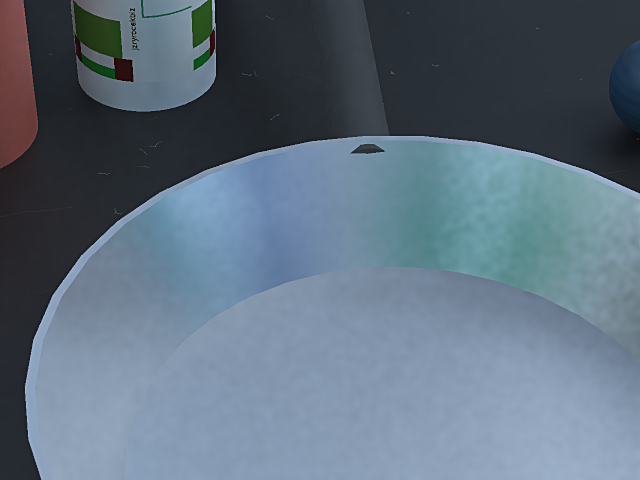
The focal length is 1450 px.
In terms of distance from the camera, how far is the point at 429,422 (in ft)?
1.58

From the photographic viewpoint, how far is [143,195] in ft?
1.90

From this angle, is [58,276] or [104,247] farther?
[58,276]

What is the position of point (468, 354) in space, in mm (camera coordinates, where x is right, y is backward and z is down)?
(52, -506, 40)

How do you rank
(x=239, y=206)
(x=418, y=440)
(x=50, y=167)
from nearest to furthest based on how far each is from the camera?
1. (x=418, y=440)
2. (x=239, y=206)
3. (x=50, y=167)

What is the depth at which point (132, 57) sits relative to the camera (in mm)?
606

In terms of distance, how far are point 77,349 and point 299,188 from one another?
4.39 inches

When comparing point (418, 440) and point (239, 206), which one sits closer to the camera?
point (418, 440)

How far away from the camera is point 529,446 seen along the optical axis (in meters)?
0.47

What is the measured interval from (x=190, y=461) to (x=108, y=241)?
0.08 metres

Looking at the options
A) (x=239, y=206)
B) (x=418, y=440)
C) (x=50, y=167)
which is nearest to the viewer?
(x=418, y=440)

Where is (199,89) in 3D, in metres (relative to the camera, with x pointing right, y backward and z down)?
(-0.053, -0.631, -0.066)

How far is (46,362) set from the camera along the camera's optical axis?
444 mm

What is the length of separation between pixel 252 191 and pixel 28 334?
9.5 centimetres

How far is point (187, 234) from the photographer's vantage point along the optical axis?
0.51m

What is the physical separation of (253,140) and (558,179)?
5.65 inches

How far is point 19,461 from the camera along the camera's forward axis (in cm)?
46.8

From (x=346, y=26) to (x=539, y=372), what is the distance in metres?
0.16

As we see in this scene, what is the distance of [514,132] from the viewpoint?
2.027 ft

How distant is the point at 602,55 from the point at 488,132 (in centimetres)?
8.6

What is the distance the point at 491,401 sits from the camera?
0.49 metres

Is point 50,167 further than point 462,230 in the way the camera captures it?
Yes

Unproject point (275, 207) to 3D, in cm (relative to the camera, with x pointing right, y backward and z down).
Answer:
(-1.6, -52.8, -1.2)
